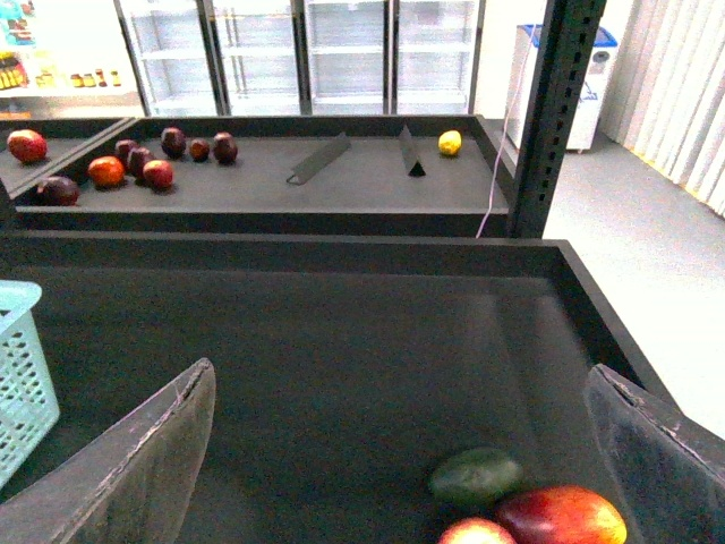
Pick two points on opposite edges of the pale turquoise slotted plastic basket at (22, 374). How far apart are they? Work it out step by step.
Physical size: about 20.3 cm
Edges: (30, 282), (30, 453)
Size in pixels = 453 - 282 = 171 px
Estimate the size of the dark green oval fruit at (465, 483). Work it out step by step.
Physical size: about 9.4 cm
Edges: (436, 498), (514, 459)
Size in pixels = sqrt((514 - 436)^2 + (498 - 459)^2) = 87 px
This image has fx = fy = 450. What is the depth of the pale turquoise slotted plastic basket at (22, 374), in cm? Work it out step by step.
Distance = focal length * physical size / size in pixels = 450 * 20.3 / 171 = 53.4 cm
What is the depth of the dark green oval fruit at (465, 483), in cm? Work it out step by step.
Distance = focal length * physical size / size in pixels = 450 * 9.4 / 87 = 48.6 cm
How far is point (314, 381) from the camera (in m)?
0.638
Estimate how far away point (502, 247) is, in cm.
82.7
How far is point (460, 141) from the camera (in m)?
1.404
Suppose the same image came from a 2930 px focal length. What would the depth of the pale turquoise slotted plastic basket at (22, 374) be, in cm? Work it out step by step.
Distance = focal length * physical size / size in pixels = 2930 * 20.3 / 171 = 347.8 cm
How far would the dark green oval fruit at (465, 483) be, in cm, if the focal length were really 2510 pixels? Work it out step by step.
Distance = focal length * physical size / size in pixels = 2510 * 9.4 / 87 = 271.2 cm
